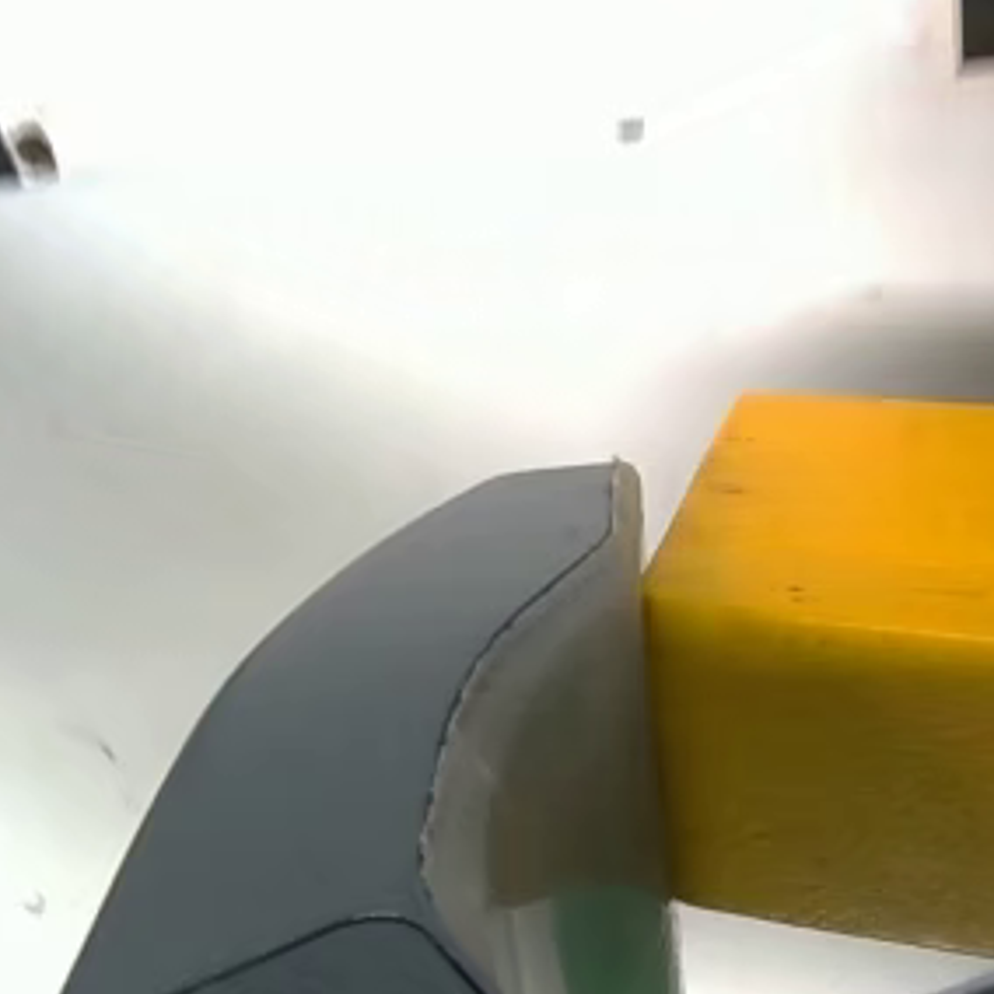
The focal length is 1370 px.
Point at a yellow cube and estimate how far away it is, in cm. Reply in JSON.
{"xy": [880, 572], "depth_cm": 11.9}
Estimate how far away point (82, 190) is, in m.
0.25
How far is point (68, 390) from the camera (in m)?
0.28
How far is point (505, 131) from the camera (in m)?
0.23
